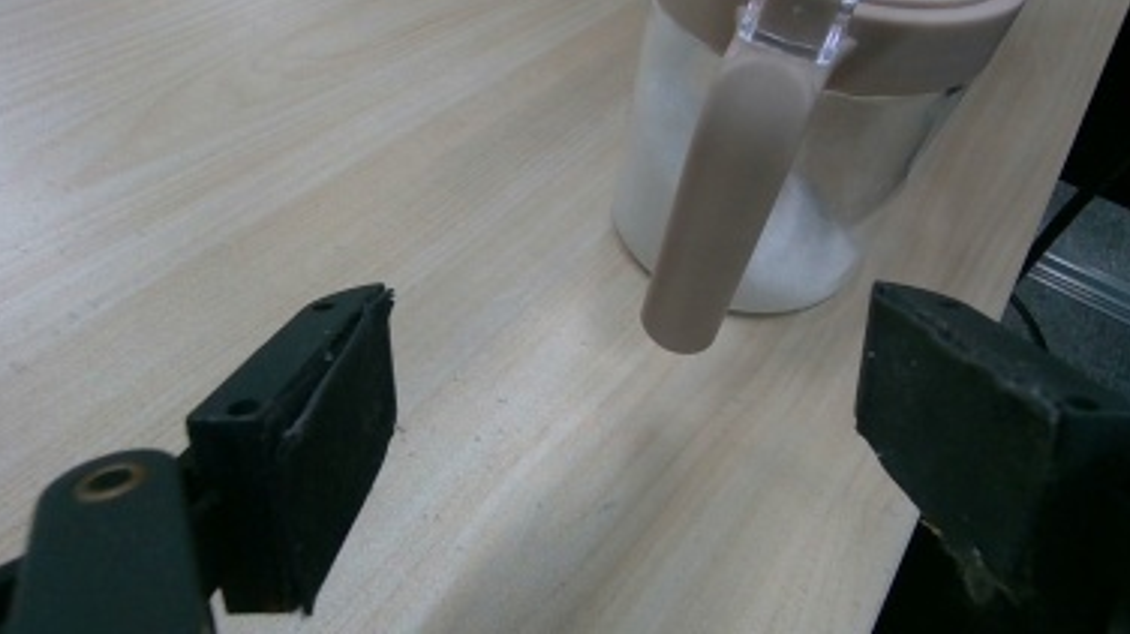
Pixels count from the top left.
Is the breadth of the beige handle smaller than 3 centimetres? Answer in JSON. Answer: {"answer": true}
